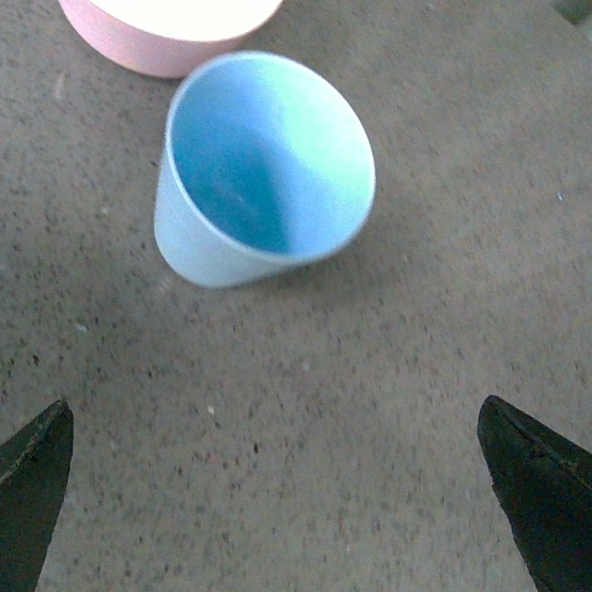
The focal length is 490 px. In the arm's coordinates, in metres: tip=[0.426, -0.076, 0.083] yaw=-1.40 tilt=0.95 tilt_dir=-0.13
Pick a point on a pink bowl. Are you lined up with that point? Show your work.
Pink bowl: pixel (160, 37)
Going straight down, the gripper lands at: (134, 448)
Error right in the picture ~ -0.017 m, after correcting for the viewing angle (in raw pixels, the point is right of the landing spot)
Error up in the picture ~ 0.165 m
Picture right, in the arm's axes = (cos(yaw), sin(yaw)) = (cos(-1.40), sin(-1.40)) = (0.170, -0.985)
Picture up, in the arm's axes = (-sin(yaw), cos(yaw)) = (0.985, 0.170)
Move = error right * picture right + error up * picture up = -0.017 * (0.170, -0.985) + 0.165 * (0.985, 0.170) = (0.160, 0.045) m
New position = tip + move = (0.426, -0.076) + (0.160, 0.045) = (0.586, -0.031) m
Distance to move = sqrt(0.160**2 + 0.045**2) = 0.166 m
Lined up (within 0.02 m)? 0.166 >= 0.02, so no
